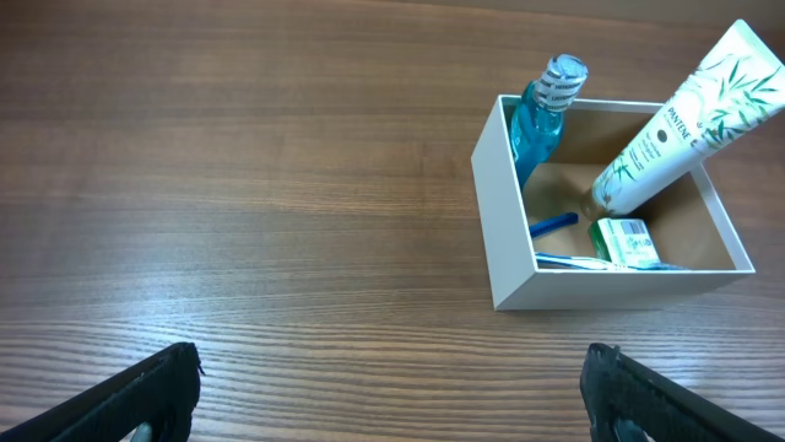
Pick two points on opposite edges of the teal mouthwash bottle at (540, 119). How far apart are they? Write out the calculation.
Physical span: about 4.3 cm
Opposite edges: (515, 109), (561, 128)
Apparent span = sqrt((561 - 515)^2 + (128 - 109)^2) = 50 px
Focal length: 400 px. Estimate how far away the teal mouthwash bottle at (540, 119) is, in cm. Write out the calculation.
Depth = focal length * physical span / apparent span = 400 * 4.3 / 50 = 34.4 cm
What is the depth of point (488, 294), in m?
0.394
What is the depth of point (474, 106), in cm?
51.5
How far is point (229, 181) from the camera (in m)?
0.427
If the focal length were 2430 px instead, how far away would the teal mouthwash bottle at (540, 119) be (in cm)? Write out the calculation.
Depth = focal length * physical span / apparent span = 2430 * 4.3 / 50 = 209.0 cm
